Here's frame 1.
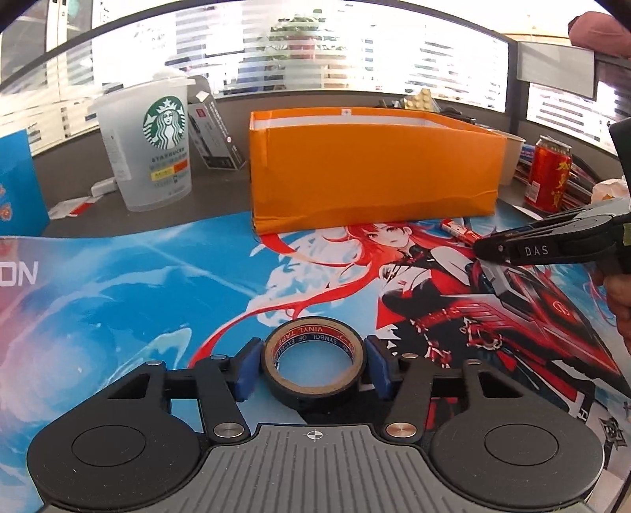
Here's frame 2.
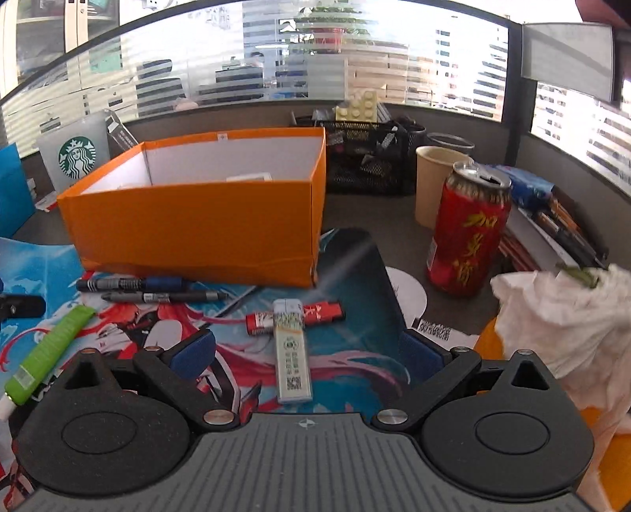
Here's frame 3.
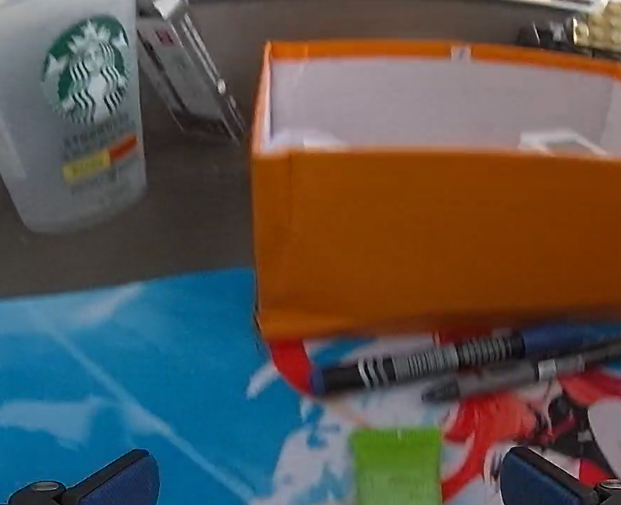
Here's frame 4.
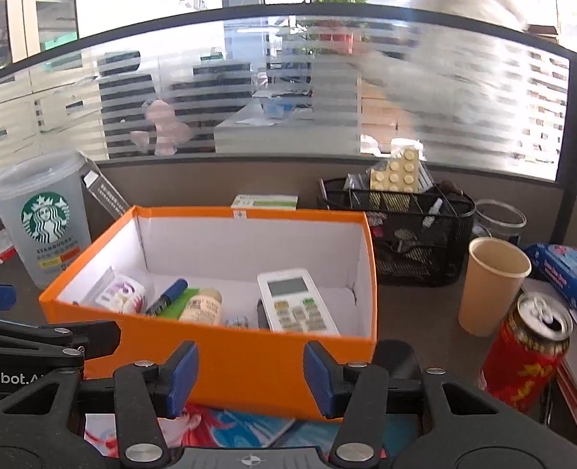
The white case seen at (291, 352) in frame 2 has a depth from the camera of 7.8 inches.
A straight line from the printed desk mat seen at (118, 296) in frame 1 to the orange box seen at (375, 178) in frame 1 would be 10.0 inches long.
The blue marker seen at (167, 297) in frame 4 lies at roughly 15.2 inches from the camera.
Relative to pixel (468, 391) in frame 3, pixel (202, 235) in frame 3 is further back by 4.9 inches.
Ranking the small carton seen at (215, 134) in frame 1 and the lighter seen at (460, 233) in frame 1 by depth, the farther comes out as the small carton.
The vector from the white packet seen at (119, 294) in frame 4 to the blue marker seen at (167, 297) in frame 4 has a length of 2.3 inches.
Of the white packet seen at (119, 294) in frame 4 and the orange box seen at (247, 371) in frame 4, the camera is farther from the white packet.
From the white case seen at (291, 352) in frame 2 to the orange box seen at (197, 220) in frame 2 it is 5.1 inches.
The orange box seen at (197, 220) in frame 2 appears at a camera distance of 9.2 inches.
